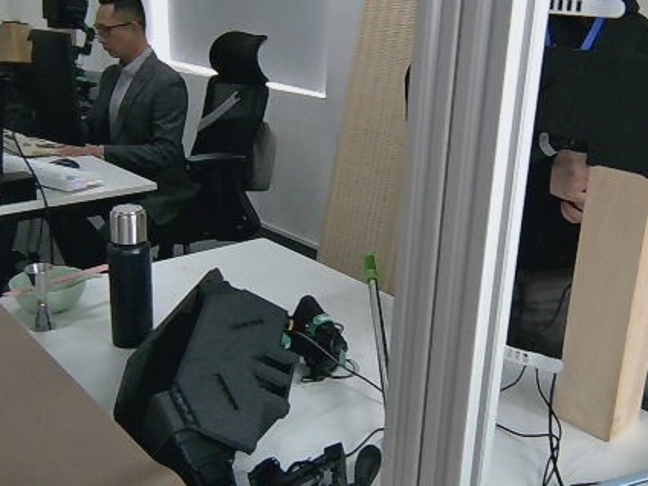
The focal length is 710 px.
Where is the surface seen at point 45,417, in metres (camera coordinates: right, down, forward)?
(-0.329, 0.207, 0.875)

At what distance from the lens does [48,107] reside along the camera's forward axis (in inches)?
82.72

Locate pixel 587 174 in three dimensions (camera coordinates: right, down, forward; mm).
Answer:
(389, -100, 1015)

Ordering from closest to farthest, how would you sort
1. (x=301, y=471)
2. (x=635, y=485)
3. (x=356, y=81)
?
1. (x=301, y=471)
2. (x=635, y=485)
3. (x=356, y=81)

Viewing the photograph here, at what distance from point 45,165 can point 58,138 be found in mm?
200

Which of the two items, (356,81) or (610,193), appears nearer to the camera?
(610,193)

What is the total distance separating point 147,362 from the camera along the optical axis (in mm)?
939

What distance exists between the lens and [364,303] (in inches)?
56.50

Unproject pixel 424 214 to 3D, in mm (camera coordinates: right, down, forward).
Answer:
(54, -15, 376)

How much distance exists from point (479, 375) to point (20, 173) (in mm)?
1993

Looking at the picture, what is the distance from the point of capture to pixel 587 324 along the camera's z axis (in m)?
1.00

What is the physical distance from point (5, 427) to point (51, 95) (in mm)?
1438

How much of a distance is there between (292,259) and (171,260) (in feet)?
0.89

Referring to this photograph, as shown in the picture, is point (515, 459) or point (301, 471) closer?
point (301, 471)

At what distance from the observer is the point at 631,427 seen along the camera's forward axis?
104.8cm

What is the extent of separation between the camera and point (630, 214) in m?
0.92

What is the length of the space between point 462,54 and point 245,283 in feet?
3.98

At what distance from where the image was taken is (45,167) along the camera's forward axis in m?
2.28

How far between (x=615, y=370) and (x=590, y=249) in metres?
0.17

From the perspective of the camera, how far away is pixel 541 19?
33.7cm

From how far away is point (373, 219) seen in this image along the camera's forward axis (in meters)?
2.87

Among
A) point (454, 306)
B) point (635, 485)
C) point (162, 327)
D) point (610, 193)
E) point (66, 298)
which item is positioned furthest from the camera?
point (66, 298)

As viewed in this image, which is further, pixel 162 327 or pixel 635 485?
pixel 162 327
